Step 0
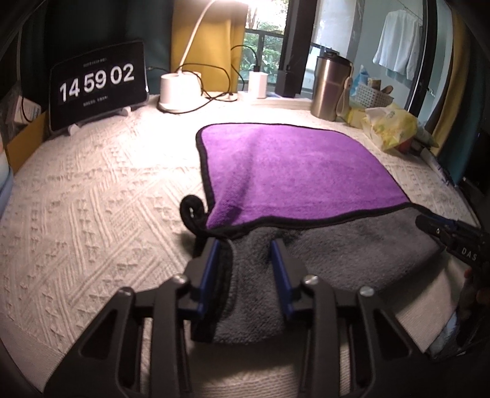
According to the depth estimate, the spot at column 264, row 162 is twenty-two centimetres from the camera.
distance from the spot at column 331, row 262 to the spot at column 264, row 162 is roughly fourteen centimetres
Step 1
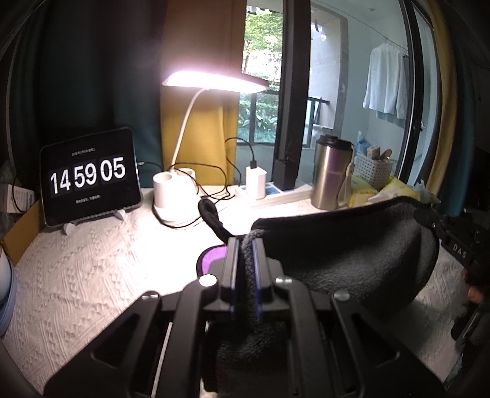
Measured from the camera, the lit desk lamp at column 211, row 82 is twenty centimetres away.
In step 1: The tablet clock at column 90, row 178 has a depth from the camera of twenty-nine centimetres.
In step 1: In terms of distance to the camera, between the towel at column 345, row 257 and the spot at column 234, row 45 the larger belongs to the spot at column 234, row 45.
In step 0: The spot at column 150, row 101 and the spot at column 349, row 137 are forty-six centimetres apart.
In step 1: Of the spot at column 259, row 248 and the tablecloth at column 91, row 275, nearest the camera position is the spot at column 259, row 248.
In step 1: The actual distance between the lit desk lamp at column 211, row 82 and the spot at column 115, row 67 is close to twenty-six centimetres.
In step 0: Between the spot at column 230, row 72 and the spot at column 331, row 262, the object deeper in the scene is the spot at column 230, row 72.
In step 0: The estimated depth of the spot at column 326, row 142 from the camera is twenty-eight centimetres.
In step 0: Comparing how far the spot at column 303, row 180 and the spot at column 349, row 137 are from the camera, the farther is the spot at column 349, row 137.
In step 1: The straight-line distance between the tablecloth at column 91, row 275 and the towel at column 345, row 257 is thirty-two centimetres.
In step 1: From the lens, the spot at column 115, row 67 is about twenty-five centimetres away.
